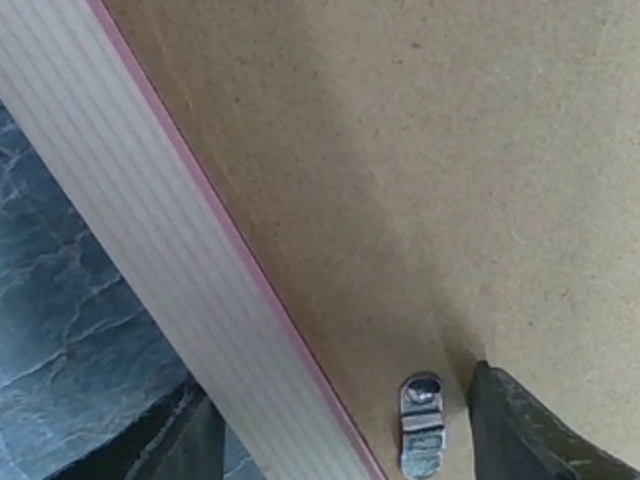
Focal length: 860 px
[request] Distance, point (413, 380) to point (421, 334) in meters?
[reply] Around 0.01 metres.
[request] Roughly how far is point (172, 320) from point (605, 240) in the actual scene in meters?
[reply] Around 0.08 metres.
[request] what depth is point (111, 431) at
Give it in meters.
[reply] Around 0.15 metres.
